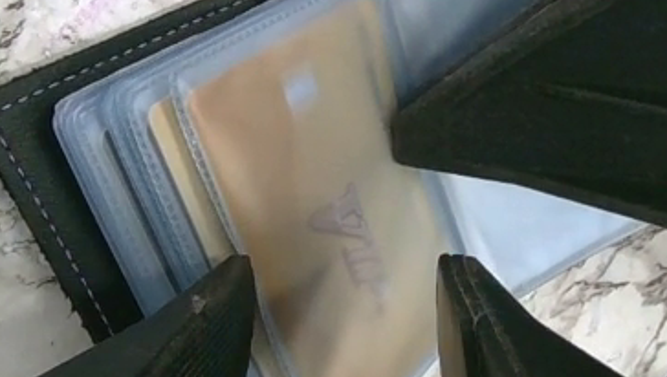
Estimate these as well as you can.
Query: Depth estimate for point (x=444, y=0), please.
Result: 18.0 cm, roughly.
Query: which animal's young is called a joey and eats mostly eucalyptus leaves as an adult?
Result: The koala
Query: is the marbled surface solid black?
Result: No, it's mostly white
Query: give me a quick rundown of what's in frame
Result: A dark wallet-style holder with light stitching lies open on a white and brown marbled surface. It has several clear plastic sleeves, and the top one holds a tan card. Black gripper parts come in from the bottom and the right.
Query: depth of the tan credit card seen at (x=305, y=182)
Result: Approximately 16.3 cm.
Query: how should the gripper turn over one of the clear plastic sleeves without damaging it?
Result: Pinch it lightly by its free edge and turn it slowly so the plastic doesn't crease or tear.
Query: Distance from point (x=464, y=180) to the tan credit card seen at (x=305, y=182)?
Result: About 4.8 cm apart.
